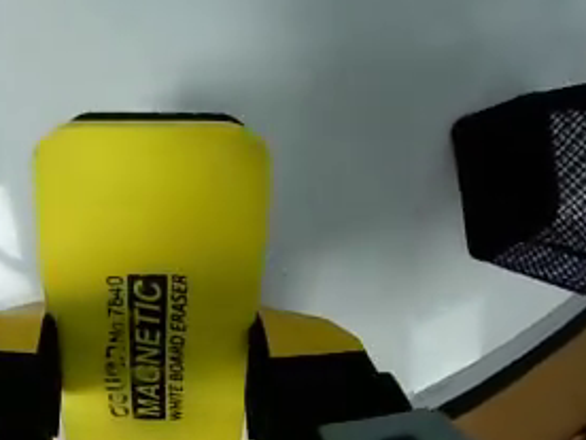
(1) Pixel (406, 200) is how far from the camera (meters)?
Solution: ~0.205 m.
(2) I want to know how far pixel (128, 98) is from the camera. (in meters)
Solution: ~0.159 m.
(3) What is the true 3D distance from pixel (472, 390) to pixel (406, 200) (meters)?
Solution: ~0.133 m.
